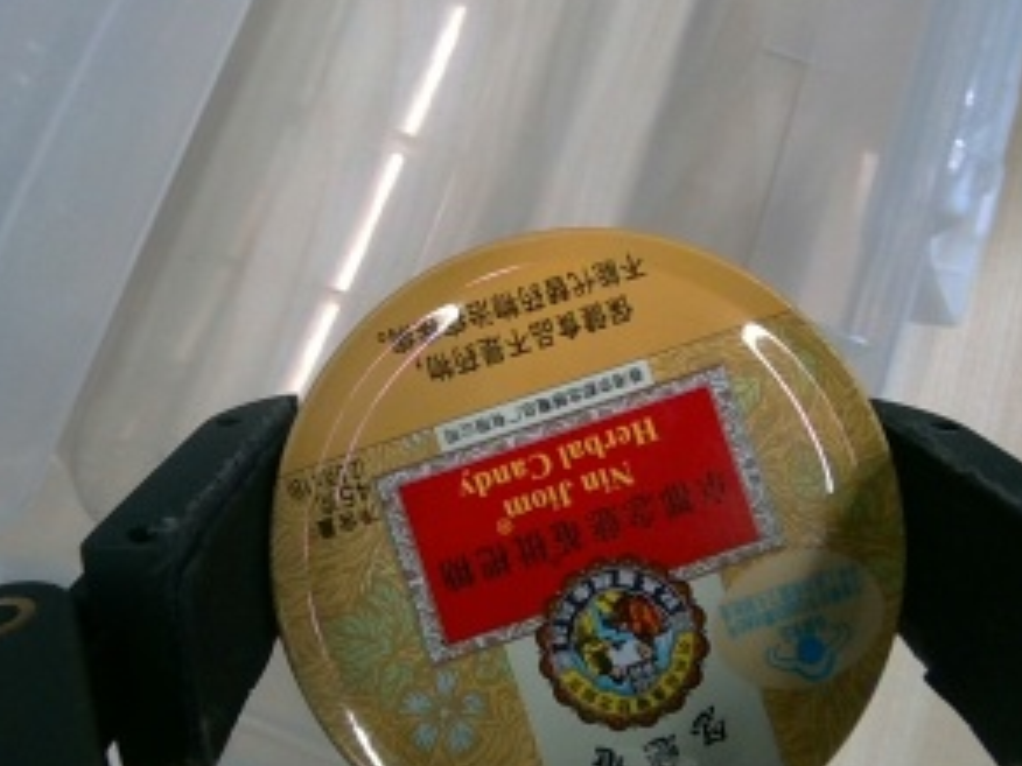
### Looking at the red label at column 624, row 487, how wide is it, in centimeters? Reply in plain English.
The span of the red label at column 624, row 487 from edge to edge is 1.4 cm.

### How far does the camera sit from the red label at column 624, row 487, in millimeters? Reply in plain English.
The estimated depth of the red label at column 624, row 487 from the camera is 80 mm.

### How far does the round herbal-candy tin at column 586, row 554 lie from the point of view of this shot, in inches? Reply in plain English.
The distance between the lens and the round herbal-candy tin at column 586, row 554 is 3.1 in.

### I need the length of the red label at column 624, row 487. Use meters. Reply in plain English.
At its longest, the red label at column 624, row 487 measures roughly 0.034 m.

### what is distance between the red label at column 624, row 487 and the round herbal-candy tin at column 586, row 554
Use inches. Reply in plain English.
As the crow flies, the red label at column 624, row 487 to the round herbal-candy tin at column 586, row 554 is 0.3 in.

